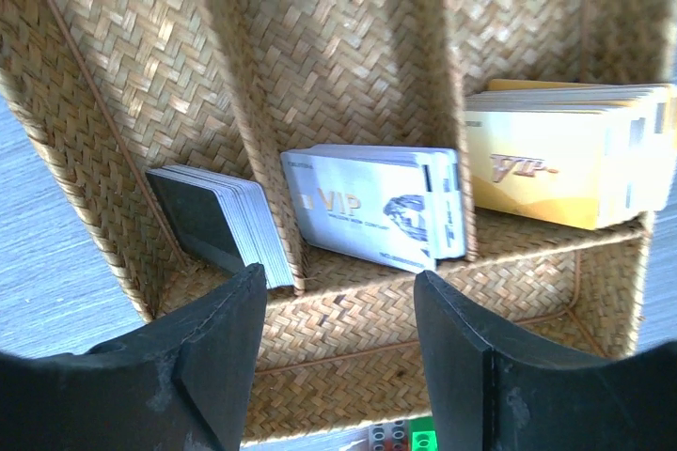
Query: Which way is the wicker tray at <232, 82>, left or right of the gripper jaws?
Result: left
Query: if the hand moves 11 cm straight ahead, does it still fall short of the wicker tray
Result: no
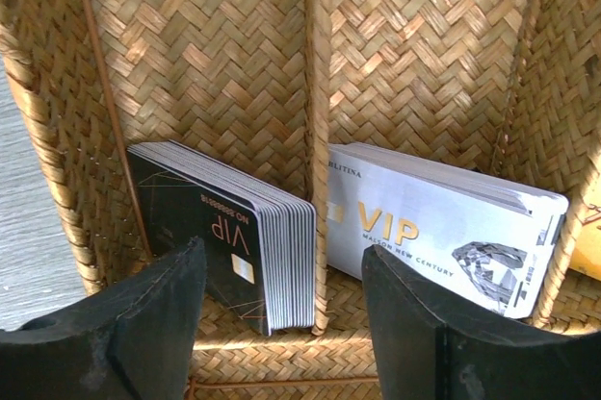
Query: Which way is the wicker tray at <463, 65>, left or right of the gripper jaws?
Result: right
Query: if the hand moves 20 cm straight ahead, does it still fall short of the wicker tray at <463, 65>
Result: no
